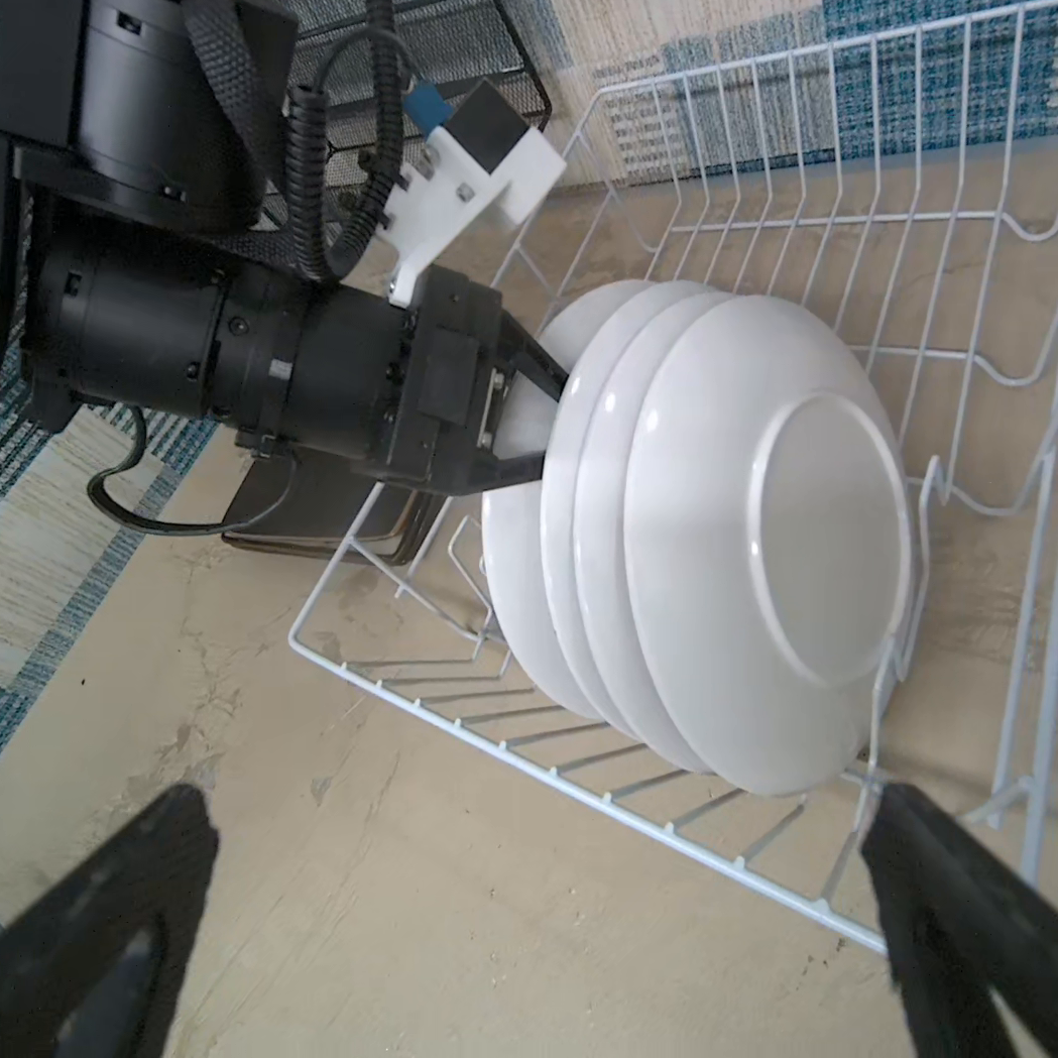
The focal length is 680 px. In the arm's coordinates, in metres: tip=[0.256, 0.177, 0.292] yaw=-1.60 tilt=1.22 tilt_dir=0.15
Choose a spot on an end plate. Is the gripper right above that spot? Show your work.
End plate: at (517, 570)
Where the gripper would land: (819, 990)
Gap right in the picture: about -0.064 m
Gap up in the picture: about 0.120 m
Picture right, in the arm's axes = (cos(yaw), sin(yaw)) = (cos(-1.60), sin(-1.60)) = (-0.029, -1.000)
Picture up, in the arm's axes = (-sin(yaw), cos(yaw)) = (1.000, -0.029)
Move = gap right * picture right + gap up * picture up = -0.064 * (-0.029, -1.000) + 0.120 * (1.000, -0.029) = (0.122, 0.061) m
New position = tip + move = (0.256, 0.177) + (0.122, 0.061) = (0.378, 0.238) m
Length of the move = sqrt(0.122^2 + 0.061^2) = 0.136 m
Lined up (within 0.02 m)? 0.136 >= 0.02, so no
